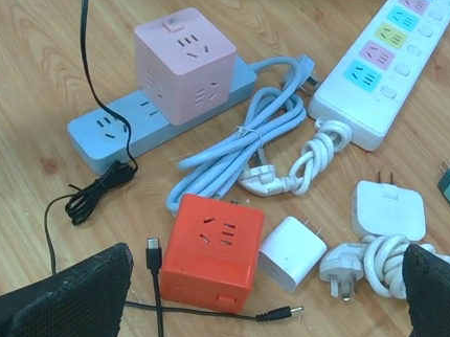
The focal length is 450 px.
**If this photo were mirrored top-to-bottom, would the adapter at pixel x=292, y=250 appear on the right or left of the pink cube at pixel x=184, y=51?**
right

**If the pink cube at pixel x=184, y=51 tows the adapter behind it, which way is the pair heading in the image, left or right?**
left

